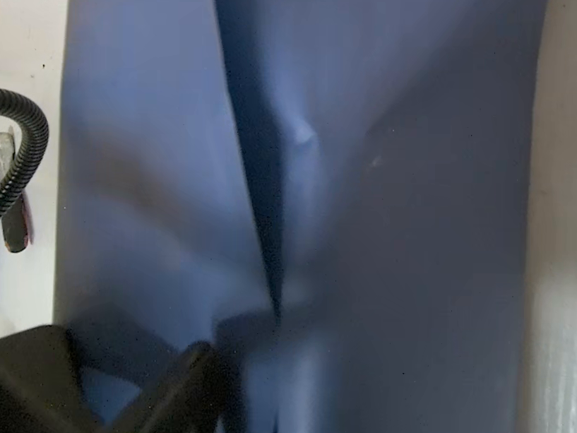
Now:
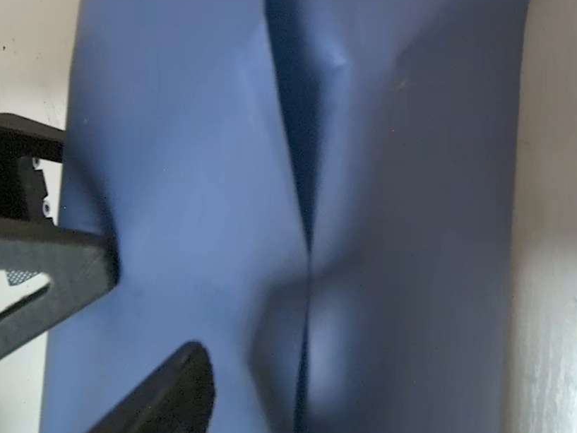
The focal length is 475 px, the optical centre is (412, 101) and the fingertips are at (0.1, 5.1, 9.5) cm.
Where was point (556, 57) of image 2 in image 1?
[574, 96]
